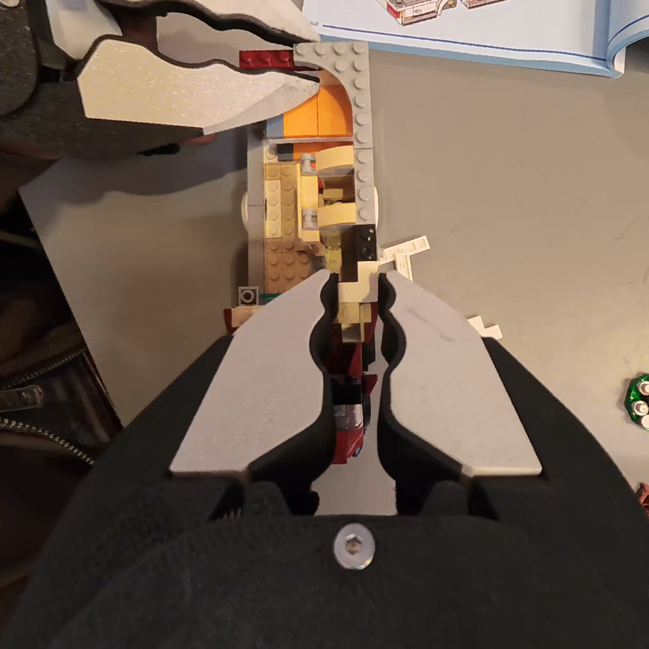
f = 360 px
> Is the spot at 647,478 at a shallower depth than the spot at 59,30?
nope
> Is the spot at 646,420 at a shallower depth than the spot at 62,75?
nope
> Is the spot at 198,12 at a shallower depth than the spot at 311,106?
yep
